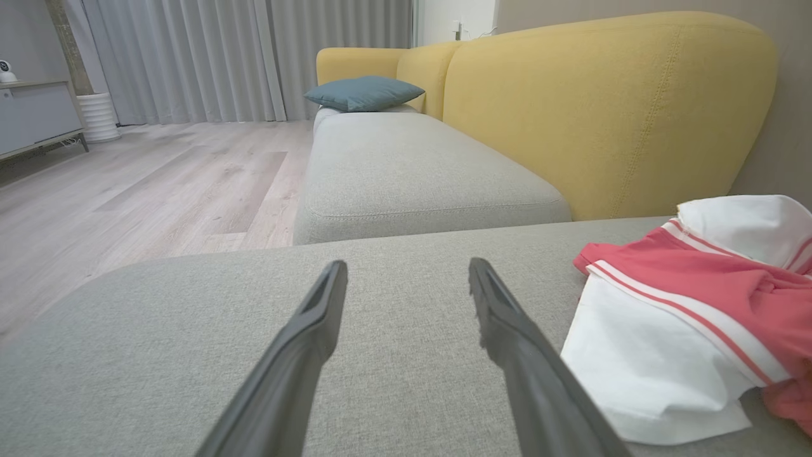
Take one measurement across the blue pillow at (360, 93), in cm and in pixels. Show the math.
True size ≈ 63.4 cm
Edges: (306, 93), (422, 93)
Apparent size = 422 − 306 = 116 px
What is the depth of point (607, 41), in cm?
58.8
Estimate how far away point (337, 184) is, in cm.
61.4
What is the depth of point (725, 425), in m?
0.173
